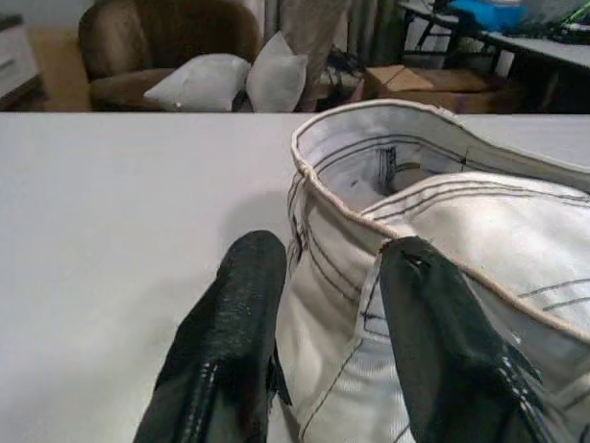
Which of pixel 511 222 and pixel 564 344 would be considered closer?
pixel 564 344

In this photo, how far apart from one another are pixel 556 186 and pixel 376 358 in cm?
12.2

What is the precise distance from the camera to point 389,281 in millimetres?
91

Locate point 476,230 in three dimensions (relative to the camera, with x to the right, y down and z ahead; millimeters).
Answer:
(70, 3, 149)

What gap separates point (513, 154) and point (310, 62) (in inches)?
41.17

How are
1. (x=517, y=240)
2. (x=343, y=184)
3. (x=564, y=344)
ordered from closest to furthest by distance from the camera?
(x=564, y=344)
(x=517, y=240)
(x=343, y=184)

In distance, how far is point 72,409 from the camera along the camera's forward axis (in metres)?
0.179

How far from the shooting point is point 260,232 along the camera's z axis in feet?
0.327

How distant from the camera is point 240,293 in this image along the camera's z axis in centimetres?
6.9

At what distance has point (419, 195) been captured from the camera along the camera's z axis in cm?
16.8

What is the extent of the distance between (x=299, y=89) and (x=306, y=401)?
1098mm

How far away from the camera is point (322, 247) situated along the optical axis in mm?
154

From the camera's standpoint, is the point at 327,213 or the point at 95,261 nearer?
the point at 327,213

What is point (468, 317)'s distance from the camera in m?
0.066

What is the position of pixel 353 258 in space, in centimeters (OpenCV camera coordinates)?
(2.1, 1.3, 13.9)

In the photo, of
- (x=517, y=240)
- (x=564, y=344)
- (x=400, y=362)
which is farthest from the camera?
(x=517, y=240)

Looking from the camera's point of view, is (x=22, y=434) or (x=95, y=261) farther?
(x=95, y=261)

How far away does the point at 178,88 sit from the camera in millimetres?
1102

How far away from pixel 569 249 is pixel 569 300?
2.6 centimetres

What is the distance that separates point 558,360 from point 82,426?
19.0 cm

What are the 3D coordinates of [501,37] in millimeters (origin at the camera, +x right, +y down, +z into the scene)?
(633, -563, 1172)

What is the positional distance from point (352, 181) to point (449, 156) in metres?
0.061

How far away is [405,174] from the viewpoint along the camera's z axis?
25.4 cm
